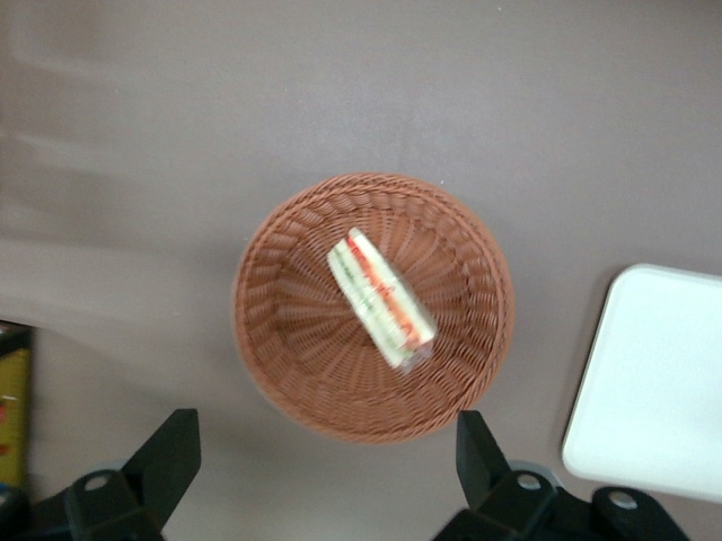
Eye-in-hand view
<question>Could you estimate how far the cream tray at (656, 382) is from the camera?</question>
<answer>51.8 centimeters</answer>
<question>Depth of the sandwich at (382, 295) from the viewer?</question>
<answer>41.3 centimeters</answer>
<question>what is distance between the sandwich at (382, 295) and the spot at (452, 267)</question>
<answer>11.4 centimeters</answer>
<question>In this picture, how far from the camera is the round reddish-brown basket at (271, 339)?</question>
<answer>49.8 centimeters</answer>
